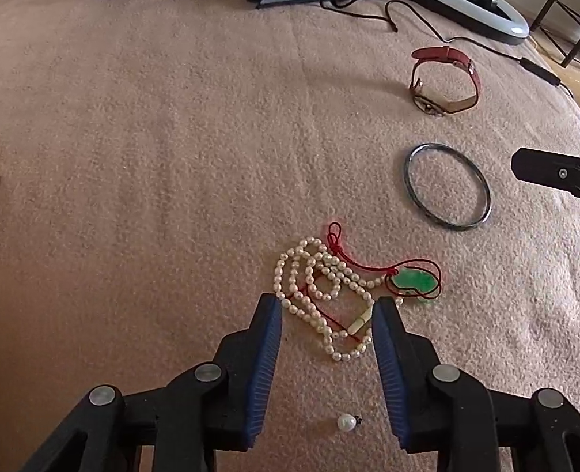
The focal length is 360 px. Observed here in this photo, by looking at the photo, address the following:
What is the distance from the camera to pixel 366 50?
0.287m

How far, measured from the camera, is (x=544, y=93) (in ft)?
1.091

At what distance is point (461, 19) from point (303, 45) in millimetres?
253

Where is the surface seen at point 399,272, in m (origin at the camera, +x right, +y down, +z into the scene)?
(0.058, 0.020, 0.182)

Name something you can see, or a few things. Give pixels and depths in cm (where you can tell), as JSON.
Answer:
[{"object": "pearl necklace", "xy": [316, 293]}, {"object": "red-strap watch", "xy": [444, 80], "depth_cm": 29.0}, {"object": "loose pearl earring", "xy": [347, 422], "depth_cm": 14.4}, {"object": "dark bangle", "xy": [447, 186]}]

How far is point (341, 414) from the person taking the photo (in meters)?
0.149

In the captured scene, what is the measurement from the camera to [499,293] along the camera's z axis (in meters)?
0.191

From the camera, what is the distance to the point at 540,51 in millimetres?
1213

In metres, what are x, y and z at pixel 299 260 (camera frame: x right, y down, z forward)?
(0.005, 0.012, 0.181)

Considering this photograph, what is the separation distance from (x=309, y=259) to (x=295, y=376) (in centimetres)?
5.9

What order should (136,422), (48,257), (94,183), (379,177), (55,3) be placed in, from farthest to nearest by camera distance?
(55,3) > (379,177) > (94,183) > (48,257) > (136,422)

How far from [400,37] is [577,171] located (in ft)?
0.848

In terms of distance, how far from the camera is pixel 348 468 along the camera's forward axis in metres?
0.136

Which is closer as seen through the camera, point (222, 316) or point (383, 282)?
point (222, 316)

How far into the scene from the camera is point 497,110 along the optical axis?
0.935 feet

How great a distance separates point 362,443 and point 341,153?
0.552 feet

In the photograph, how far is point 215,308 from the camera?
0.533 feet

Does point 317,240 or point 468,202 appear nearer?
point 317,240
